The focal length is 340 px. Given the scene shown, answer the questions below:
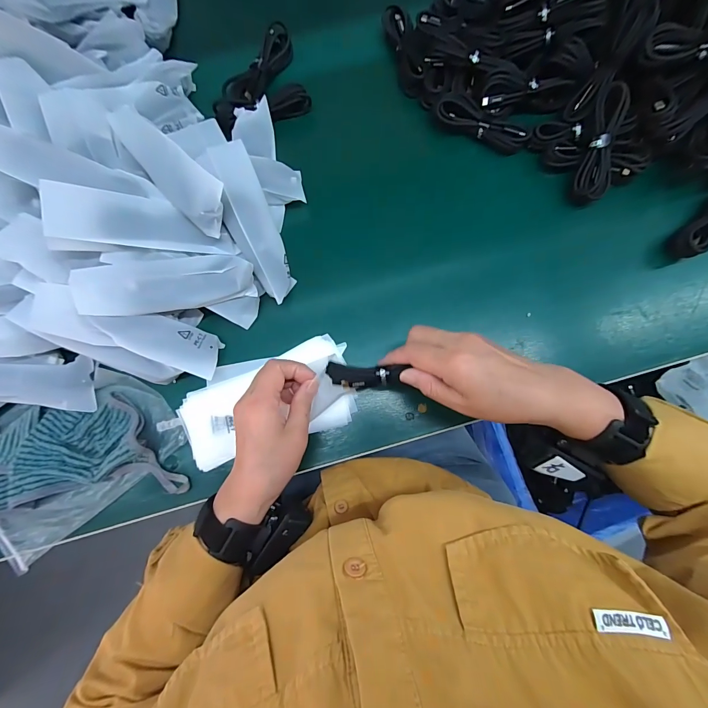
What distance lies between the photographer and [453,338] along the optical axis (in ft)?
0.929

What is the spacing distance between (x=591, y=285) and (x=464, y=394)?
9.56 inches

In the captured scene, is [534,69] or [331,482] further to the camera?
[534,69]

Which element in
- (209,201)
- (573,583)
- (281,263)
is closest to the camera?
(573,583)

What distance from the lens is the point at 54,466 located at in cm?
34.2

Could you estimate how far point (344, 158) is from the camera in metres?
0.427

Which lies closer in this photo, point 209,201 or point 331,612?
point 331,612

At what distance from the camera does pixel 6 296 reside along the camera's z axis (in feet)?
1.045

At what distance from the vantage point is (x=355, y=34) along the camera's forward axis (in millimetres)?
455

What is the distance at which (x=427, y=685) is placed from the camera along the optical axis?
153 millimetres

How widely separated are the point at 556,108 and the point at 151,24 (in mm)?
493

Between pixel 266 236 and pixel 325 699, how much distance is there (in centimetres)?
35.7

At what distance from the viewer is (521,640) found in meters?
0.172

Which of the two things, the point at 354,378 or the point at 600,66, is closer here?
the point at 354,378

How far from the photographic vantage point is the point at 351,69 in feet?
1.434

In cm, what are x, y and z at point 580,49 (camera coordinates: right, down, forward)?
(24.4, -32.8, 37.1)

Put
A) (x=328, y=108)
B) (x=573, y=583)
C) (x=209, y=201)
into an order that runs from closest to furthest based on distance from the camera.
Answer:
(x=573, y=583) → (x=209, y=201) → (x=328, y=108)

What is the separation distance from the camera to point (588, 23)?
0.359m

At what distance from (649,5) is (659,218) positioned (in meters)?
0.207

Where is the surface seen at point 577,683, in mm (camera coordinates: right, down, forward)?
(99, 146, 153)

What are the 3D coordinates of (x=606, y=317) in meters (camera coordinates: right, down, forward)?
(0.280, -0.040, 0.382)

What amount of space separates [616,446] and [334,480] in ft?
0.808

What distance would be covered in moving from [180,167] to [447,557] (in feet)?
1.267
